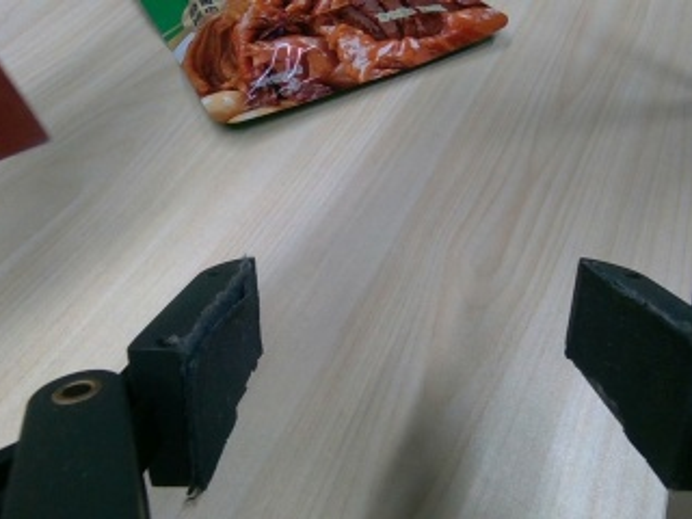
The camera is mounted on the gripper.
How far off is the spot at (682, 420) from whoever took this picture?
About 67 millimeters
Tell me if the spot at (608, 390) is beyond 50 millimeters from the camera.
Yes
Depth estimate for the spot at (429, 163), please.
About 197 millimeters
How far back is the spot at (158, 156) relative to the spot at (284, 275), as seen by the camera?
About 35 millimeters
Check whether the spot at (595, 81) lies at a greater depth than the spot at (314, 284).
Yes
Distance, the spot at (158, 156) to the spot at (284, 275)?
About 84 millimeters
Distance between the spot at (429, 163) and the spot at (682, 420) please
About 146 millimeters
